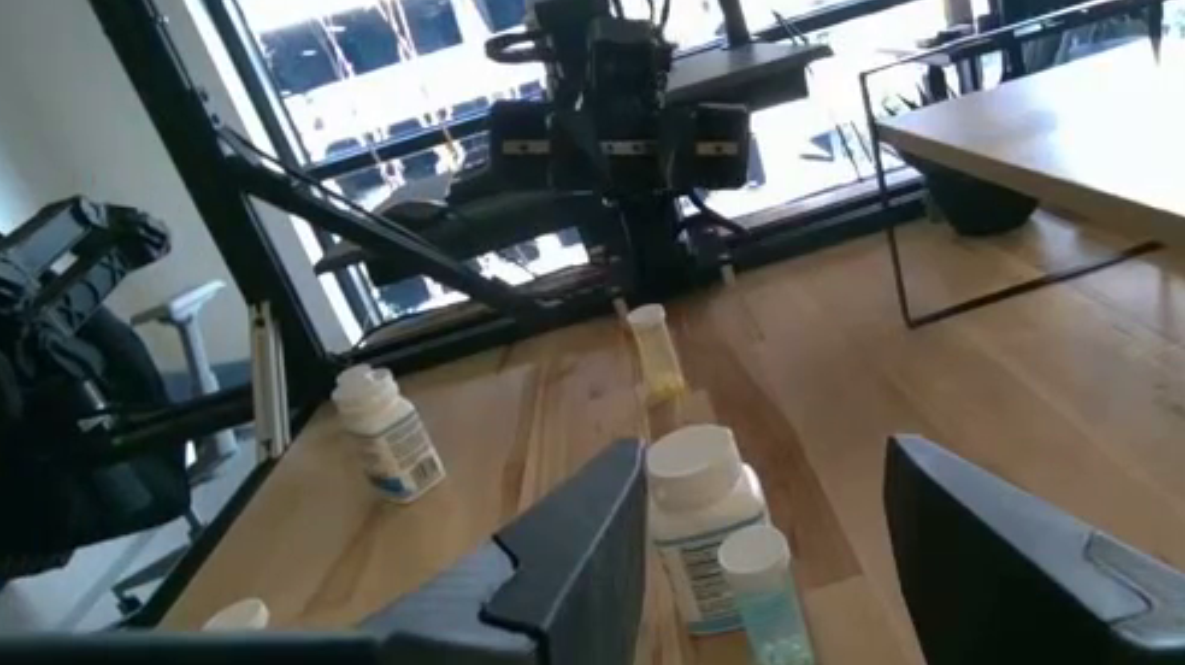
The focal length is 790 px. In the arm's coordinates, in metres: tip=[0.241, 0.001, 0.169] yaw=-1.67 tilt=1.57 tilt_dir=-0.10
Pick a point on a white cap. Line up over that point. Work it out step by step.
White cap: at (692, 456)
Spot straight below the gripper: below the picture
Offset right in the picture ≈ -0.042 m
Offset up in the picture ≈ 0.187 m
Picture right, in the arm's axes = (cos(yaw), sin(yaw)) = (cos(-1.67), sin(-1.67)) = (-0.099, -0.995)
Picture up, in the arm's axes = (-sin(yaw), cos(yaw)) = (0.995, -0.099)
Move = offset right × picture right + offset up × picture up = -0.042 × (-0.099, -0.995) + 0.187 × (0.995, -0.099) = (0.190, 0.023) m
Target = tip + move = (0.241, 0.001) + (0.190, 0.023) = (0.431, 0.024) m
Length of the move = √(0.190² + 0.023²) = 0.191 m
Lined up before moving (within 0.02 m)? 0.191 ≥ 0.02, so no
